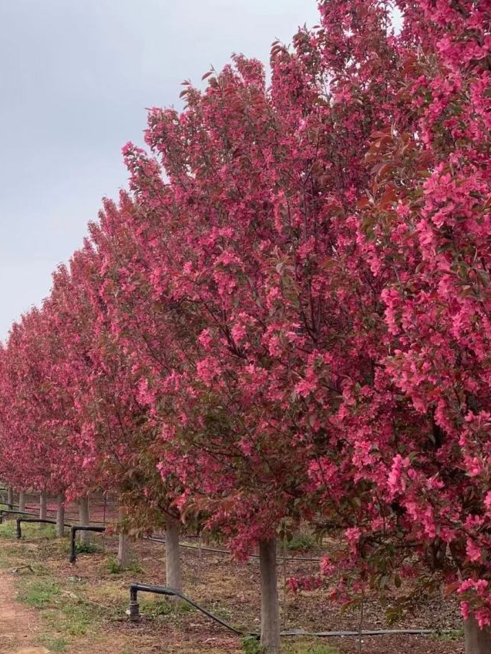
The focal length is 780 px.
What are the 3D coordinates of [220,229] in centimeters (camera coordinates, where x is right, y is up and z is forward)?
(-22, 82, 665)

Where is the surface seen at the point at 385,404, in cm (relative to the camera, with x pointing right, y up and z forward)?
(93, -51, 518)

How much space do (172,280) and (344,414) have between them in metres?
2.37

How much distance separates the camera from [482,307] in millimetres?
3332

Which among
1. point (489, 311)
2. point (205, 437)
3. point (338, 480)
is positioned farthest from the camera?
point (205, 437)

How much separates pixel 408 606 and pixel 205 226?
3683 millimetres

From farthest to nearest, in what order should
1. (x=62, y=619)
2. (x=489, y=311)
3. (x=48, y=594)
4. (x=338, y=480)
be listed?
(x=48, y=594), (x=62, y=619), (x=338, y=480), (x=489, y=311)

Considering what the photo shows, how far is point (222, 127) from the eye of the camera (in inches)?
282

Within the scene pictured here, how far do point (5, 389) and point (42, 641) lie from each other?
585 inches

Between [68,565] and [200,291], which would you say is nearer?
[200,291]

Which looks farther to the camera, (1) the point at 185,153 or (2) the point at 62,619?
(2) the point at 62,619

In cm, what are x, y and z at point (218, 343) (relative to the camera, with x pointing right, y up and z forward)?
(-21, -13, 605)

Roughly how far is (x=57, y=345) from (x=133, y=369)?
1141 cm

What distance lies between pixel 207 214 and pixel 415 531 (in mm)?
3786

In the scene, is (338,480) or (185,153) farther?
(185,153)

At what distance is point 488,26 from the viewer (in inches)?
134

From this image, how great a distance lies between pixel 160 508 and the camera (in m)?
10.8

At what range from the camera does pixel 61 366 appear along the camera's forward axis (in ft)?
52.9

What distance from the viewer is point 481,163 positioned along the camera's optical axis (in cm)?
390

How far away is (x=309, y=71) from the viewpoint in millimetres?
6794

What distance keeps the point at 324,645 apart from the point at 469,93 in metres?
8.06

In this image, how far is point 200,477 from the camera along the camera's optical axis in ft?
22.8

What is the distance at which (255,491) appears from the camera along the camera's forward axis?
6411 mm
